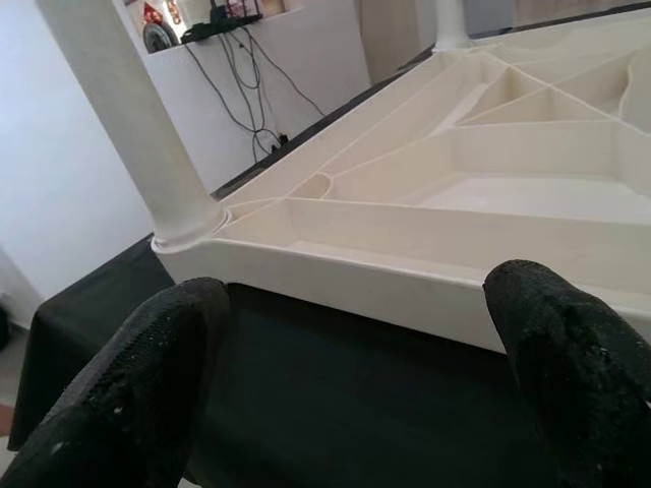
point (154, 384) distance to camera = 66 millimetres
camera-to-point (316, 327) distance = 216 millimetres
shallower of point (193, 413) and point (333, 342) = Point (193, 413)
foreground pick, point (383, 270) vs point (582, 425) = Point (582, 425)
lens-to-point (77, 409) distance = 58 millimetres
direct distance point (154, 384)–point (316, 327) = 153 millimetres
